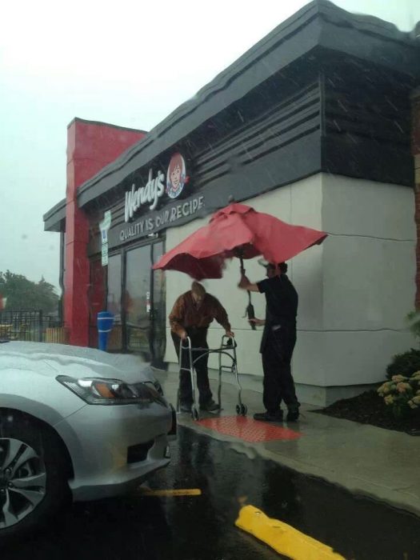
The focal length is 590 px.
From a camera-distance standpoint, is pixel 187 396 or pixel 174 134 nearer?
pixel 187 396

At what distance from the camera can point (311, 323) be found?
7703 mm

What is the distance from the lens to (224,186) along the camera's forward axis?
9961 millimetres

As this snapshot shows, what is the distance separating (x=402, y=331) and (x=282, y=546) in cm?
520

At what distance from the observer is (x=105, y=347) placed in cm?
1448

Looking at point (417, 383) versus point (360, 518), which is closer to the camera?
point (360, 518)

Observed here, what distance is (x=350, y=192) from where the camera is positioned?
783cm

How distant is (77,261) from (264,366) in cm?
1124

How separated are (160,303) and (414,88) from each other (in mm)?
6609

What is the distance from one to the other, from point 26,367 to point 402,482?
2987mm

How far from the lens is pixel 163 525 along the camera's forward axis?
12.6ft

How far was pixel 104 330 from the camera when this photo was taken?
14.2m

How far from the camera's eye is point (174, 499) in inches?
171

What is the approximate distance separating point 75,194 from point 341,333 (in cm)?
1164

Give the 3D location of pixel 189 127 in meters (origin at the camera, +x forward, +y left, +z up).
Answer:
(10.59, 0.37, 2.74)

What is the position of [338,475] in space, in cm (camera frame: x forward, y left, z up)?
(484, -105, -161)

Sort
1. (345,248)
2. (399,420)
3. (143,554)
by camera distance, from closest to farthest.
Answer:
(143,554) < (399,420) < (345,248)

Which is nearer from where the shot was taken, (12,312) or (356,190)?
(356,190)

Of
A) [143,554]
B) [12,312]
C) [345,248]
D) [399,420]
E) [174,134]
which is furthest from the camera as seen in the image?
[12,312]

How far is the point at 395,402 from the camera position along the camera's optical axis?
654 cm

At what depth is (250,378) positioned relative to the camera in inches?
359

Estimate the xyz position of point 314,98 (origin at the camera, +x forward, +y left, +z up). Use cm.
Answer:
(795, -140, 245)

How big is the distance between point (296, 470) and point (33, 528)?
237 centimetres
